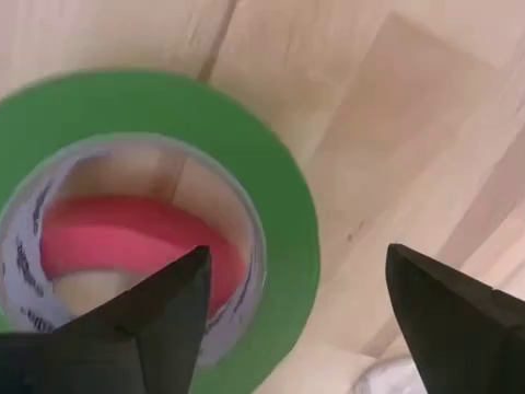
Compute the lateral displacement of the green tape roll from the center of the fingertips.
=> Maybe 6.2 cm left.
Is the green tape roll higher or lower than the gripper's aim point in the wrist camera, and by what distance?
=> 4.5 cm up.
